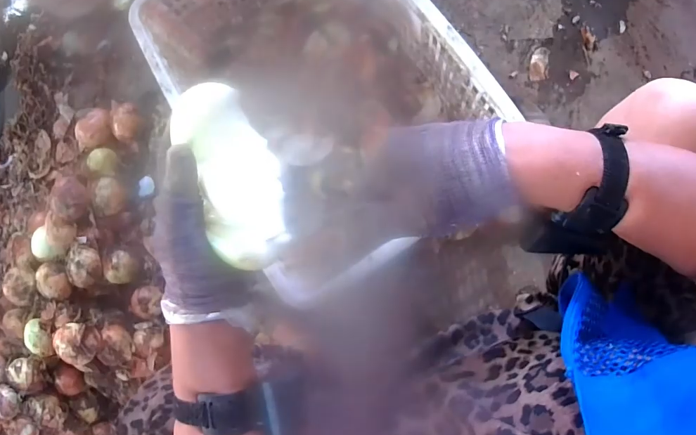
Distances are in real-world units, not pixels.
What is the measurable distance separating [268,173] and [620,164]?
9.82 inches

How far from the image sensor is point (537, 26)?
749 millimetres

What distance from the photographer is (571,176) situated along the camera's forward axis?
24.8cm

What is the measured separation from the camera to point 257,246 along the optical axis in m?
0.289

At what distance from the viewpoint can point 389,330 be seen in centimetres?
70.6

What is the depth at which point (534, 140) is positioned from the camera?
259 millimetres

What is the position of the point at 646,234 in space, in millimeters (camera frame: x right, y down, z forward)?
(208, 15, 249)

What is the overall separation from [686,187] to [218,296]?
34.4 centimetres

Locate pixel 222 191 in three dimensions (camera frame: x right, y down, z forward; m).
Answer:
(-0.089, -0.018, 0.298)

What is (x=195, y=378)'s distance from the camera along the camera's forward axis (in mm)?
296

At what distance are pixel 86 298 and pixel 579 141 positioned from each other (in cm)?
90.4

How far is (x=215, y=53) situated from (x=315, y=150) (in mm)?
336

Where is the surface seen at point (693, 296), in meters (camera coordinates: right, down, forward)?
(0.318, 0.079, 0.299)

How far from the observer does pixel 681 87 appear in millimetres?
283

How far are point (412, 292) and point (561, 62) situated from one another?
1.761 ft

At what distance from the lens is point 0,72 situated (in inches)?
34.93

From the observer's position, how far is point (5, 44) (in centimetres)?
87.9
